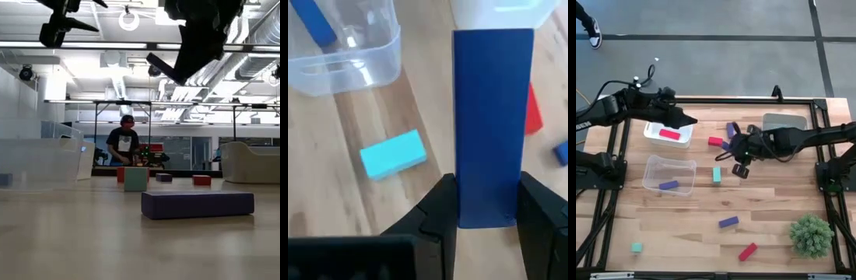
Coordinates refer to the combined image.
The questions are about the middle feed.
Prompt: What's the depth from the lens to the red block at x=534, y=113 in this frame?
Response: The picture puts the red block at x=534, y=113 at a depth of 282 mm.

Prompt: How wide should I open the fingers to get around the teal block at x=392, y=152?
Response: To fit around the teal block at x=392, y=152, the fingers should spread 35 mm.

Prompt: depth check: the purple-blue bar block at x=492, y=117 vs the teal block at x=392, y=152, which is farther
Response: From the camera's viewpoint, the farther of the purple-blue bar block at x=492, y=117 and the teal block at x=392, y=152 is the teal block.

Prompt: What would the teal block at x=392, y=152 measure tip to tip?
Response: Measured end to end, the teal block at x=392, y=152 is approximately 61 mm.

